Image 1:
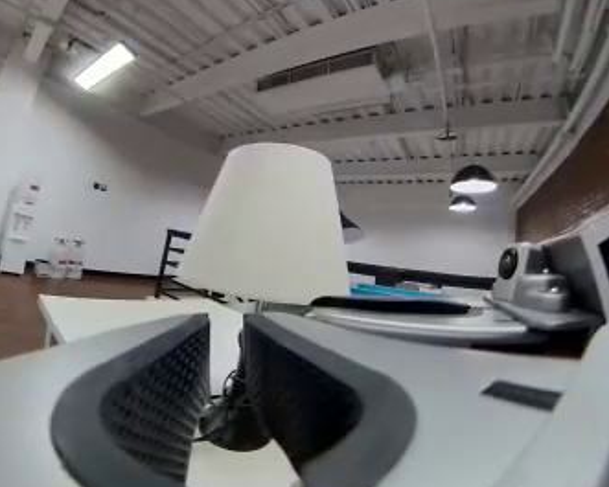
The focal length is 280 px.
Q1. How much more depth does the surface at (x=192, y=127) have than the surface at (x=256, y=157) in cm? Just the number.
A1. 393

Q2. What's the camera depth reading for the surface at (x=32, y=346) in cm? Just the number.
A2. 120

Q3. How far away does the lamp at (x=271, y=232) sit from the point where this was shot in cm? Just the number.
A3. 26

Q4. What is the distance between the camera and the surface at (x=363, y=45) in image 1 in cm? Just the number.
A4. 188

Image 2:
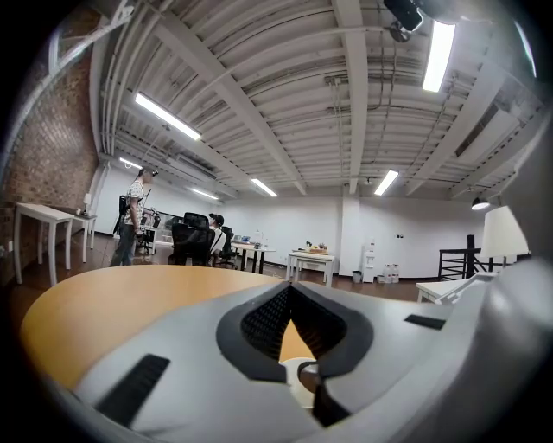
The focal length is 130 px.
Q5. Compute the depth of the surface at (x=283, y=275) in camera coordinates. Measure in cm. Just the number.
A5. 314

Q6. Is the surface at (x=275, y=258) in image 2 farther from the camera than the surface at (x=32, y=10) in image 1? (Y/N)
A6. Y

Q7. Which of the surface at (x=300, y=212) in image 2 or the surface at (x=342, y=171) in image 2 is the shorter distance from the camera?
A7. surface at (x=342, y=171) in image 2

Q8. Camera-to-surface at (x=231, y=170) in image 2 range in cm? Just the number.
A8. 329

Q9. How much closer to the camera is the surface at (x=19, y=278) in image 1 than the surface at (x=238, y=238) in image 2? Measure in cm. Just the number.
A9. 210

